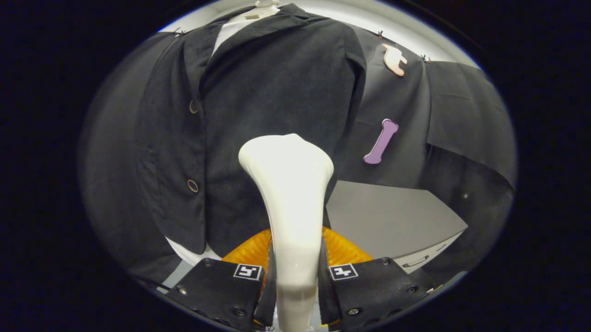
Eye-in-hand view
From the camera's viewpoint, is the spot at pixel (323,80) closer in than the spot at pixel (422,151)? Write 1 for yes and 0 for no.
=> 1
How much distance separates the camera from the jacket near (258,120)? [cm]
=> 16.9
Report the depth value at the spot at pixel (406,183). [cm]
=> 78.9
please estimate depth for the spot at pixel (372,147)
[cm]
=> 72.2
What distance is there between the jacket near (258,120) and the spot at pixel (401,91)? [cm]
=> 83.6
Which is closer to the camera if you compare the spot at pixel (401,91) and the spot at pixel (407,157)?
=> spot at pixel (401,91)
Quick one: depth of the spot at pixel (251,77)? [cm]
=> 14.8
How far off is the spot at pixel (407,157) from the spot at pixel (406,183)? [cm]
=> 19.1
